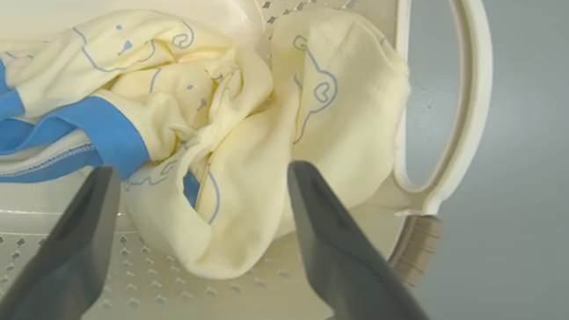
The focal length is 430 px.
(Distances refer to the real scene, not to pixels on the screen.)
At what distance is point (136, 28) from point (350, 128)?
108 mm

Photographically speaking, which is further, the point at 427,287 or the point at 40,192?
the point at 427,287

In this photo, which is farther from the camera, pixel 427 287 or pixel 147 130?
pixel 427 287

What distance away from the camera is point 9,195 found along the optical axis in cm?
21.2

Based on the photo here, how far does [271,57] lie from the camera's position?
0.225 m

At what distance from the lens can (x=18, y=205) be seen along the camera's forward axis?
0.711 feet

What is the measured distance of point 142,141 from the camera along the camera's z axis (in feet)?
0.631

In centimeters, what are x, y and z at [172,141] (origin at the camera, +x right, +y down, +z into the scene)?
(-5.3, -0.8, 20.4)

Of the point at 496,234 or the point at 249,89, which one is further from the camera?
the point at 496,234

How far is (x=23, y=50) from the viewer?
0.190 meters

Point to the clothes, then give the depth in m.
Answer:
(179, 90), 0.207 m

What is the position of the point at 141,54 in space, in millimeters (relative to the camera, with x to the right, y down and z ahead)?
(-69, -50, 197)

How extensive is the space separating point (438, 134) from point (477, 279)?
11.7 centimetres

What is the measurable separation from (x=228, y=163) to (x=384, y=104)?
6.9cm

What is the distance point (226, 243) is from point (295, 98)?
0.069m

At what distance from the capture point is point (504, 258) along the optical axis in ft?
1.264

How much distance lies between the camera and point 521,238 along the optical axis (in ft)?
1.286

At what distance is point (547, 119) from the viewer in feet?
1.286
